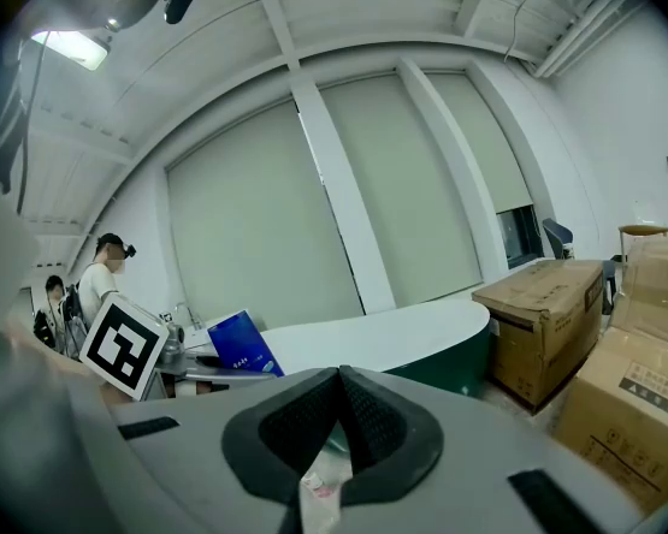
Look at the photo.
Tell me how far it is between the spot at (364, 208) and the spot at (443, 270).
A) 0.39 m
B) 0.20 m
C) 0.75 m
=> C
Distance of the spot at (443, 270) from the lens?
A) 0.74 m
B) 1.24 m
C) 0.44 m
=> B
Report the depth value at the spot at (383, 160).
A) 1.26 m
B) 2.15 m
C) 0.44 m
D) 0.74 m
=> A
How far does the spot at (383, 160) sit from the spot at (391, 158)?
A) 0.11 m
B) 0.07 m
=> B
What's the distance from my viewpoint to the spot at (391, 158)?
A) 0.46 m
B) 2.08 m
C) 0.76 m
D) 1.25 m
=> D
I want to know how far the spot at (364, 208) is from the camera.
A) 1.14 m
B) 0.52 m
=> A
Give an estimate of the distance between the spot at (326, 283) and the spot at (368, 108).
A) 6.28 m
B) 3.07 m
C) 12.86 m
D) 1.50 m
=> D
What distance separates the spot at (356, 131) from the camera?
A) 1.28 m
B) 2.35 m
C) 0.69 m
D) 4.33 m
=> A
